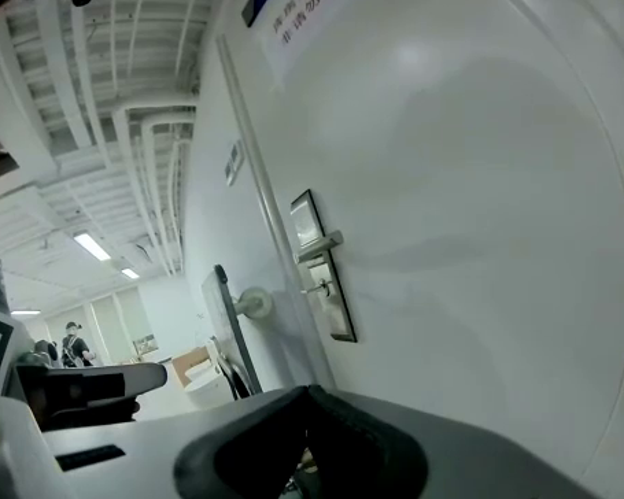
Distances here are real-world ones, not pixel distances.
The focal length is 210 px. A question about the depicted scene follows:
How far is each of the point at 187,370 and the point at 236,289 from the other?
2.527 m

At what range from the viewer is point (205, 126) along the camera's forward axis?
3.378 ft

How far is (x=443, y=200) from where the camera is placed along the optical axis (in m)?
0.233

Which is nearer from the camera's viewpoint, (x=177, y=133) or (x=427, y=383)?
(x=427, y=383)

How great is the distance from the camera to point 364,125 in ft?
0.975

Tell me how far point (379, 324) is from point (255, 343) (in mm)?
973

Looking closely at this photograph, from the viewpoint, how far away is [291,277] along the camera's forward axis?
0.566 meters

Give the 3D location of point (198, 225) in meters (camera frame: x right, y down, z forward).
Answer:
(-0.984, -0.230, 1.684)

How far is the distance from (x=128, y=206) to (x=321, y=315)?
8.486 ft

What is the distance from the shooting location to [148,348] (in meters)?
4.175

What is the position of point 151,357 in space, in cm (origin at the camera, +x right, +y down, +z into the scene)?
(-414.6, 260.4, 403.4)

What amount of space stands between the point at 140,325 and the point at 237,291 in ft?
18.058

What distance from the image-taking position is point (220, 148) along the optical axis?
2.862ft

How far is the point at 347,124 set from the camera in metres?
0.320

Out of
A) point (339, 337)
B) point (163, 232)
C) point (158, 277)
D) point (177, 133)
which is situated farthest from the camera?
point (158, 277)

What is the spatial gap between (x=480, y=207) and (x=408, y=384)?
1.018ft

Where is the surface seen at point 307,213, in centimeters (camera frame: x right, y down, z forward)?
(-0.8, -7.5, 42.6)

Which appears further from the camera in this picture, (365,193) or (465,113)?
(365,193)

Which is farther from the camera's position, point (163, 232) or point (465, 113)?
point (163, 232)

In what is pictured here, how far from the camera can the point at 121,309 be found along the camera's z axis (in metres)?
4.236

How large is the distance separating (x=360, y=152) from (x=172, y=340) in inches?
235.34

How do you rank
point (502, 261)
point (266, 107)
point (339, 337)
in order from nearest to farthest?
point (502, 261) → point (339, 337) → point (266, 107)

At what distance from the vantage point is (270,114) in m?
0.474
